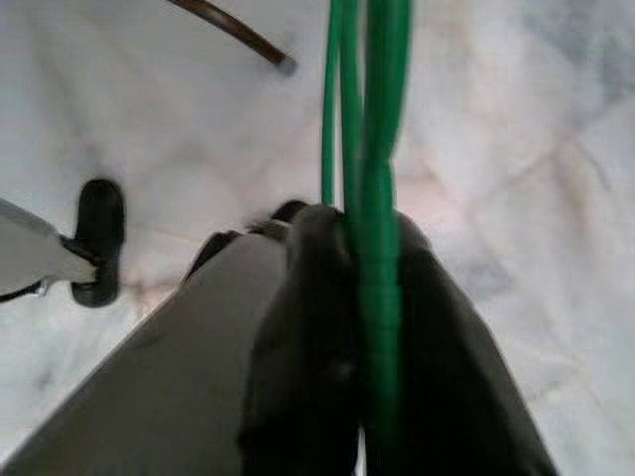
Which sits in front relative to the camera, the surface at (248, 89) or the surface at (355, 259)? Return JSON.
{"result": "surface at (355, 259)"}
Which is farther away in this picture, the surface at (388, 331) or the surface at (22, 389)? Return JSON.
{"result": "surface at (22, 389)"}
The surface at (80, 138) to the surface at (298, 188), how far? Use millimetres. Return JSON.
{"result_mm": 331}
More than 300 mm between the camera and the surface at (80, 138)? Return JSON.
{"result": true}
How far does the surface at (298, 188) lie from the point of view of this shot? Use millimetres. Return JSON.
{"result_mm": 595}
